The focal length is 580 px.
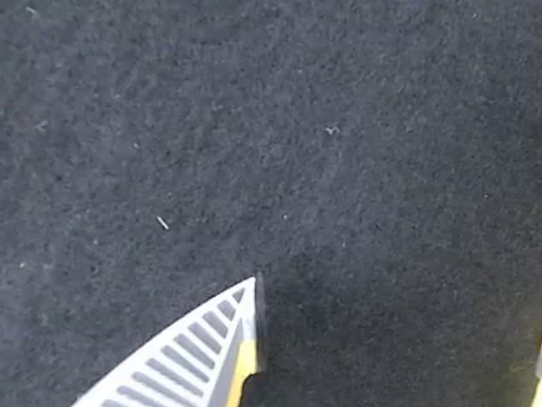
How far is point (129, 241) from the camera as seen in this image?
134 millimetres

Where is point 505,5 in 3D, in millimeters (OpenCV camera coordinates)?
(60, -51, 148)

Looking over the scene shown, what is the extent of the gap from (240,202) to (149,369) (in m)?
0.05

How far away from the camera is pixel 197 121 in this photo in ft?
0.45

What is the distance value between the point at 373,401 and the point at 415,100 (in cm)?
7.5

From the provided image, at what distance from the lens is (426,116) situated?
0.475 feet

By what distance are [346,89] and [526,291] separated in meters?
0.07

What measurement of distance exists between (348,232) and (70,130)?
2.71 inches

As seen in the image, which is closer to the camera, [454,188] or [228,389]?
[228,389]

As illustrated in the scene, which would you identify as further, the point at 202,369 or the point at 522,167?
the point at 522,167

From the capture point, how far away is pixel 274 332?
0.455ft

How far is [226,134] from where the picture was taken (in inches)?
5.42

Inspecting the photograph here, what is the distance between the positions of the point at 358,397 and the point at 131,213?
0.231 ft

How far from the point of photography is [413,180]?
0.473 feet

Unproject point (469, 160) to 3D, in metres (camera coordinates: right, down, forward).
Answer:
(0.051, -0.011, 0.146)

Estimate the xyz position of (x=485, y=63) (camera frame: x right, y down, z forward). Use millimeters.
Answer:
(55, -36, 147)

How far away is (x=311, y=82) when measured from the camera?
141 mm

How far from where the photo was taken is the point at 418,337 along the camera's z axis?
0.14 metres

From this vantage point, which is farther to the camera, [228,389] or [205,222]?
[205,222]

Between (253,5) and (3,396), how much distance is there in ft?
0.34

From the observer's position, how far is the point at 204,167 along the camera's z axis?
0.14m
